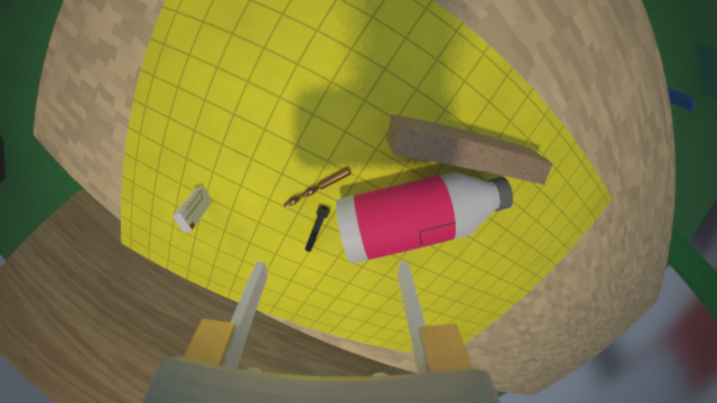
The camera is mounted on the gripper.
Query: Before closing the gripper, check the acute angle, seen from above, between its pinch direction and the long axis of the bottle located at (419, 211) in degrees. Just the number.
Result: 14
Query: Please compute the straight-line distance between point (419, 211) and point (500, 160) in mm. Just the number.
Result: 79
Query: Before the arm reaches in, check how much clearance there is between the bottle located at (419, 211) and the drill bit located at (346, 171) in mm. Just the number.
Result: 14
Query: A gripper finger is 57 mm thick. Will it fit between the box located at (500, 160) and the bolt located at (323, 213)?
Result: yes
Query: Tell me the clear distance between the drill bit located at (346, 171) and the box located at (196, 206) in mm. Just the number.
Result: 77
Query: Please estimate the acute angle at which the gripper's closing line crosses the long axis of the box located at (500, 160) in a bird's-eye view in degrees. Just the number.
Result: 9
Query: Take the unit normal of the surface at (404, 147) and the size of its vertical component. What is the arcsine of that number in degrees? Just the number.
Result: 90
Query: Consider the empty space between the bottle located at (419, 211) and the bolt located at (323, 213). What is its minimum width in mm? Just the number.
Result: 11
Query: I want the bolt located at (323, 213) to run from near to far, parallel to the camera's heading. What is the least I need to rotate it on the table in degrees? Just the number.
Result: 27
